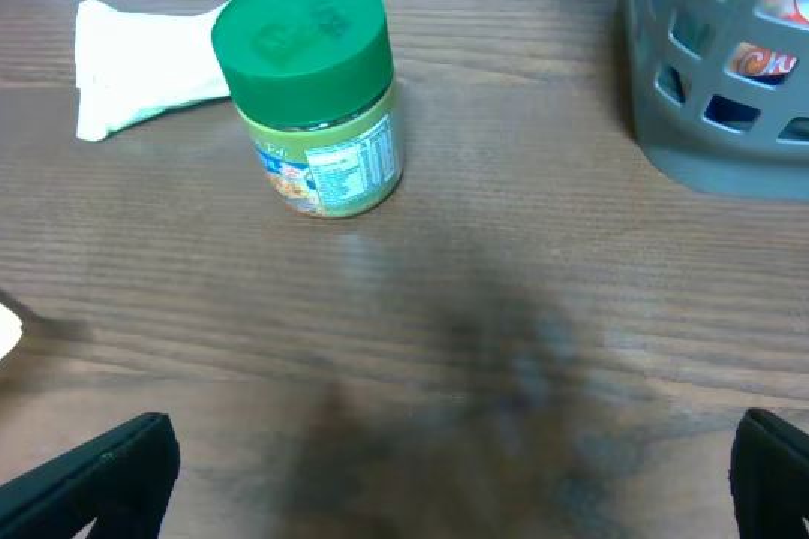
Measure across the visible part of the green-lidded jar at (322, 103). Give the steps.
Actual span ≈ 6.2 cm
Endpoints: (243, 115), (396, 92)
Span in the image = sqrt((396 - 243)^2 + (115 - 92)^2) = 155 px
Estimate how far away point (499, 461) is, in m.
0.175
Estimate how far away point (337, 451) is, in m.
0.180
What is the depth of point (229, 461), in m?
0.181
